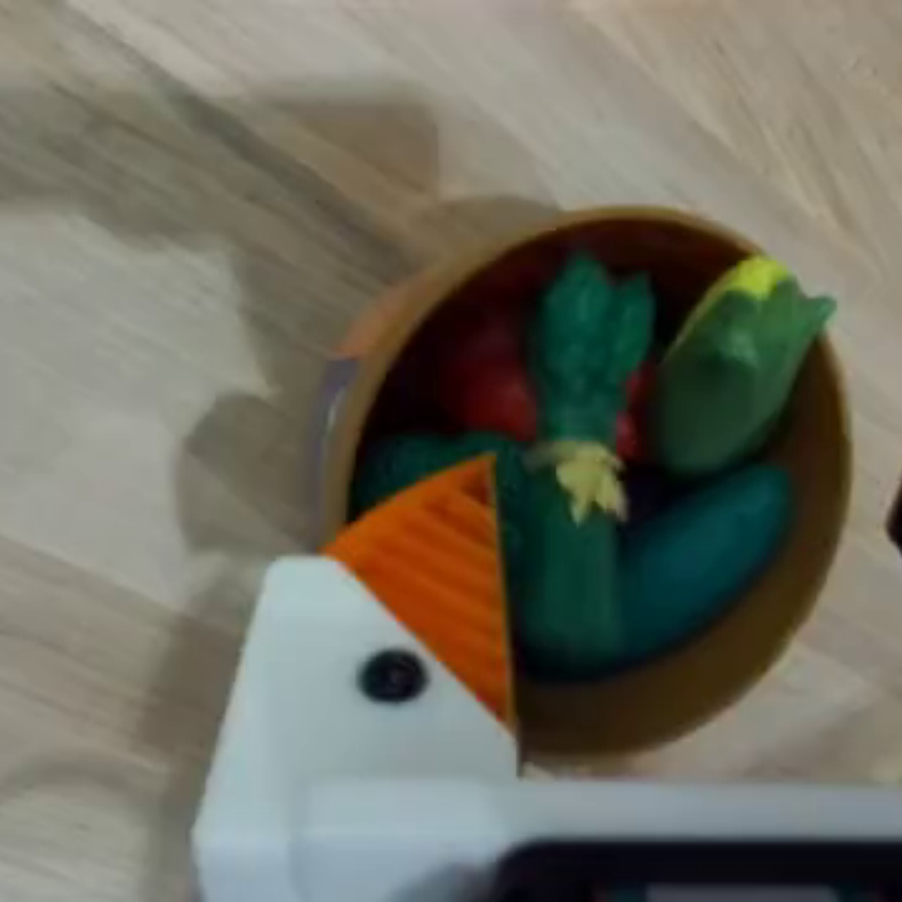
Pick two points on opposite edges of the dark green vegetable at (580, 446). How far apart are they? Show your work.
Actual size ≈ 10.4 cm
Edge pixels: (560, 669), (597, 265)
Size in pixels = √((597 - 560)² + (669 - 265)²) = 406 px
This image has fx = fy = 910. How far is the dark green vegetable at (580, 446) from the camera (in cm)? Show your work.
Distance = focal length × actual size / size in pixels = 910 × 10.4 / 406 = 23.3 cm
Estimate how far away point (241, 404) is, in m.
0.28
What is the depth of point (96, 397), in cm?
26.5
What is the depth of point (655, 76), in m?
0.31
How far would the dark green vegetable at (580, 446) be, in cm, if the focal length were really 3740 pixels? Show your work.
Distance = focal length × actual size / size in pixels = 3740 × 10.4 / 406 = 95.8 cm
